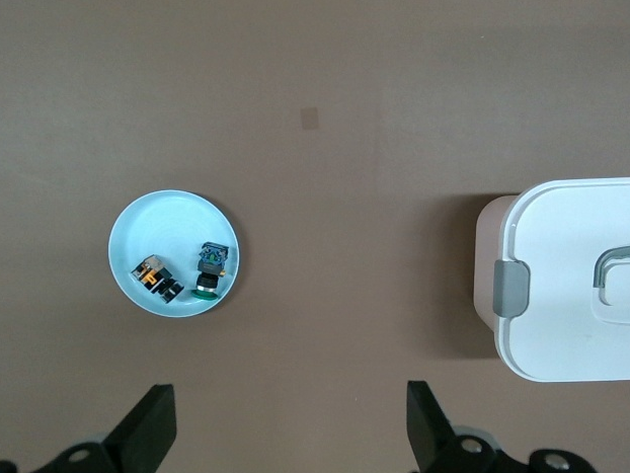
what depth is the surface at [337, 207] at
Its depth is about 572mm.
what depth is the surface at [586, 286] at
Its depth is about 432mm.
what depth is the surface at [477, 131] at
Its depth is about 560mm.
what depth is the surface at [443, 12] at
Its depth is about 537mm.
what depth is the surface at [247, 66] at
Its depth is about 542mm.
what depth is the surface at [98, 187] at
Its depth is about 562mm.
